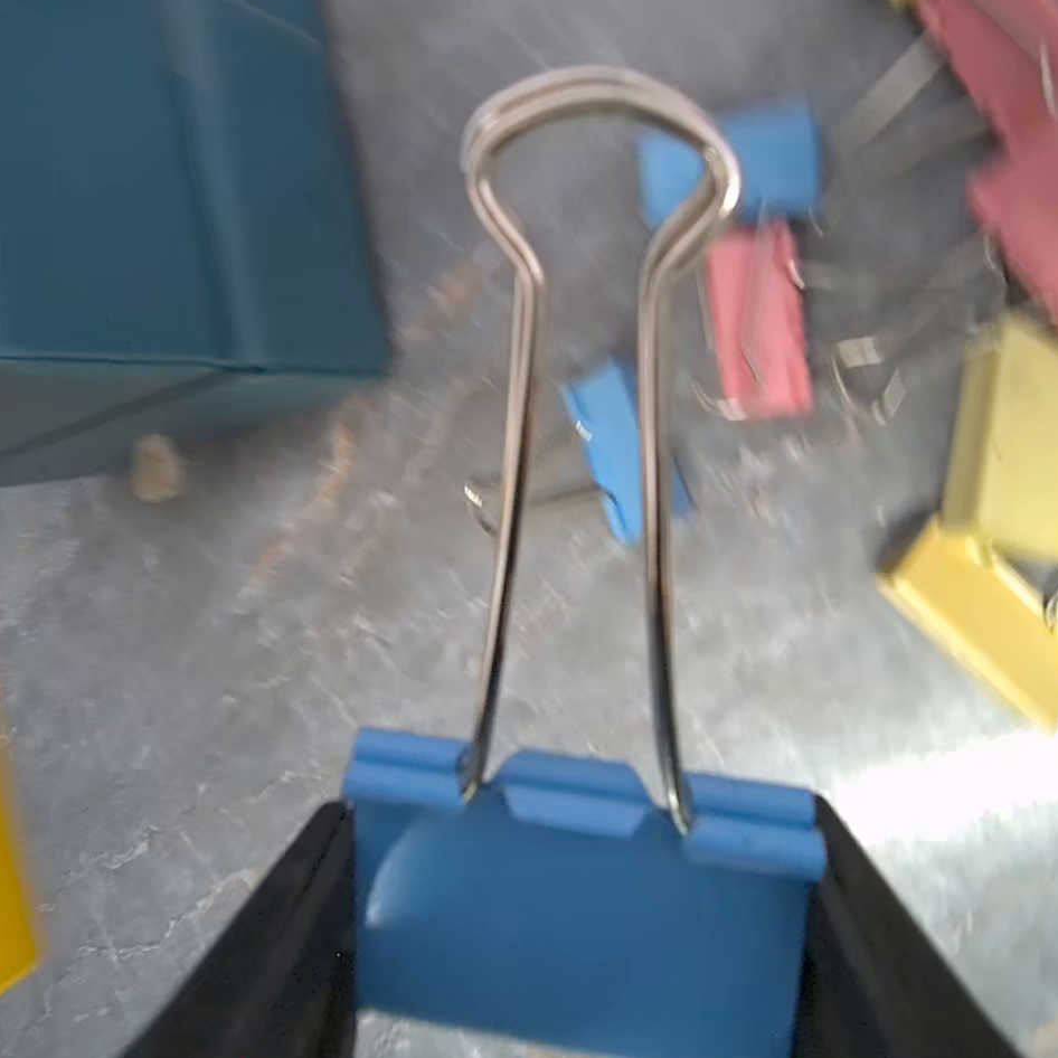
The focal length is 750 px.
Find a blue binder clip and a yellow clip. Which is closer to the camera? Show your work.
Blue binder clip: pixel (572, 916), depth ≈ 8.3 cm
Yellow clip: pixel (952, 585), depth ≈ 20.5 cm
Comparison: 8.3 < 20.5
Closer to the camera: blue binder clip
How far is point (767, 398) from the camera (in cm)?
22.4
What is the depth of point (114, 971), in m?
0.37
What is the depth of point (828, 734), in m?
0.23
